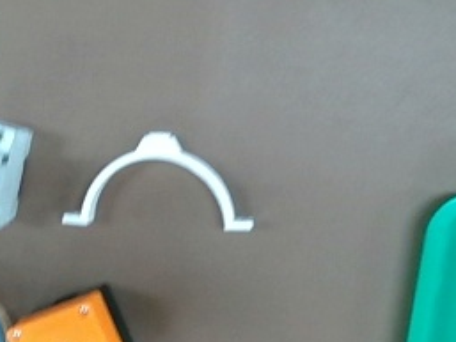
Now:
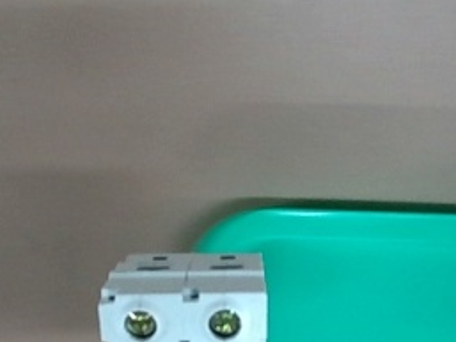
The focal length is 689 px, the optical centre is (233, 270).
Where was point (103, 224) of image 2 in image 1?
[366, 200]
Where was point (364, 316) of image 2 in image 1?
out of view
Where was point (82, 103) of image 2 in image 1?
[367, 127]
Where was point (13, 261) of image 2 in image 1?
[307, 218]
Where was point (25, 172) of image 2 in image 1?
[326, 164]
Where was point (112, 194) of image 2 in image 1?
[375, 182]
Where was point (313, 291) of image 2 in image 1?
out of view
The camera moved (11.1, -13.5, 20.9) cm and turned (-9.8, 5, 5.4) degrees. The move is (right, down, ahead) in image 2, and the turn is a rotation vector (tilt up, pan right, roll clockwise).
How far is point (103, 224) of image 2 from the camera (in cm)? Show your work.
In image 1: (366, 200)
Lens distortion: small
Without the rotation = (366, 200) rotated by (9.8, -5, -5.4) degrees = (295, 70)
Shift in x = 295 - 103 = 192 px
Pixels from centre = 295 - 233 = 62 px
Depth = (focal length * move right - pixels from centre * move ahead) / shift = (689 * 11.1 - 62 * 20.9) / 192 = (7647.9 - 1295.8) / 192 = 6352.1 / 192 = 33.1 cm
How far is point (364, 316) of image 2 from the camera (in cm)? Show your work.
In image 1: out of view, so can't triangulate
Depth: about 35.6 cm
